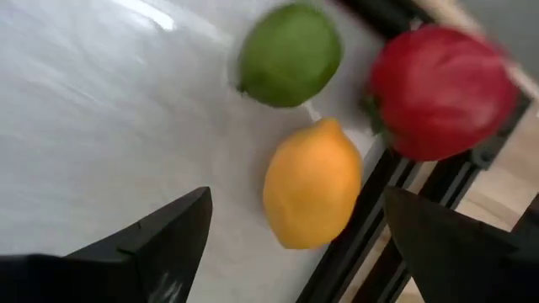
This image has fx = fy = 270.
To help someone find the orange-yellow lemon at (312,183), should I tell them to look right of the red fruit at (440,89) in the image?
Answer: no
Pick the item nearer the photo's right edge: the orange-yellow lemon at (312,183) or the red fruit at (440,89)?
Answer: the red fruit
